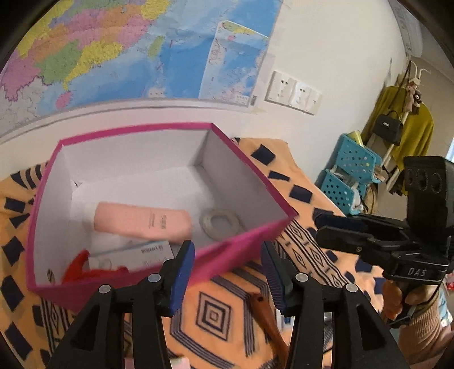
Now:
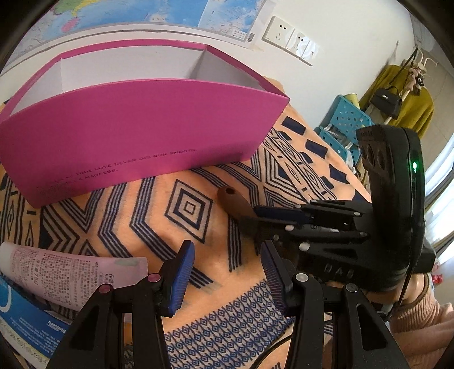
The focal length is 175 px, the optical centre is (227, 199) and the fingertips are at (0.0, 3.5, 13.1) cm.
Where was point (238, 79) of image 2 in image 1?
[245, 174]
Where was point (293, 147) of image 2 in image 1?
[300, 224]
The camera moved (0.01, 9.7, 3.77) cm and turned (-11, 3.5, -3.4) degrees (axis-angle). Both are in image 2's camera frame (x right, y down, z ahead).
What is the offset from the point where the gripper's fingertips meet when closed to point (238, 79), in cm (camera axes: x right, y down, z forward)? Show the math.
In image 1: (245, 174)
Lens distortion: too large to triangulate
Depth ≈ 21.6 cm
Right of the camera ≈ 1.6 cm
Down from the camera ≈ -17.8 cm
From the fingertips = (right, down, depth) - fingertips = (1.6, -17.8, 21.6) - (0.0, 3.5, 13.1) = (1.6, -21.3, 8.5) cm
Between the fingers? no
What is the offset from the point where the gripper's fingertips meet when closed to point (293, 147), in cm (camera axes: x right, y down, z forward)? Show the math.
In image 1: (300, 224)
Lens distortion: too large to triangulate
Depth ≈ 31.8 cm
Right of the camera ≈ 13.0 cm
Down from the camera ≈ -10.3 cm
From the fingertips = (right, down, depth) - fingertips = (13.0, -10.3, 31.8) - (0.0, 3.5, 13.1) = (13.0, -13.8, 18.7) cm
Between the fingers? no
